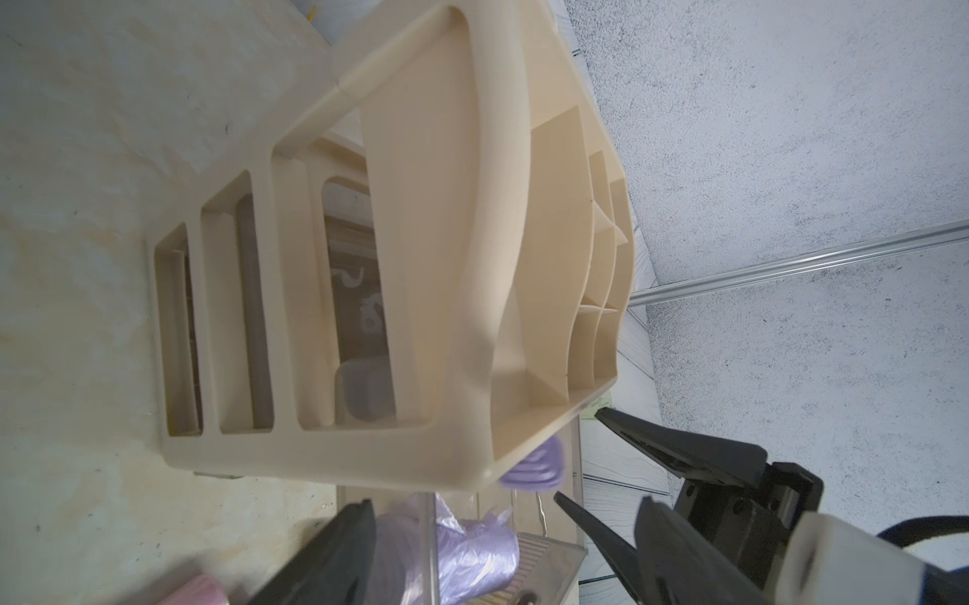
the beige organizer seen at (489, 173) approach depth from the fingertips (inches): 1.6
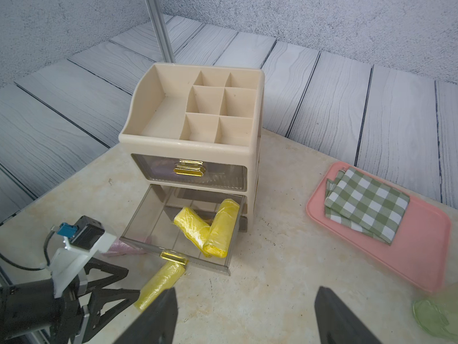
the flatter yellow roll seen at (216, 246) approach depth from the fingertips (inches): 6.8
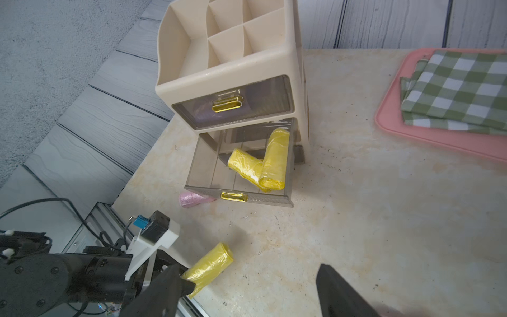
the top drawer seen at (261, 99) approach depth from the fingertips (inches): 8.4
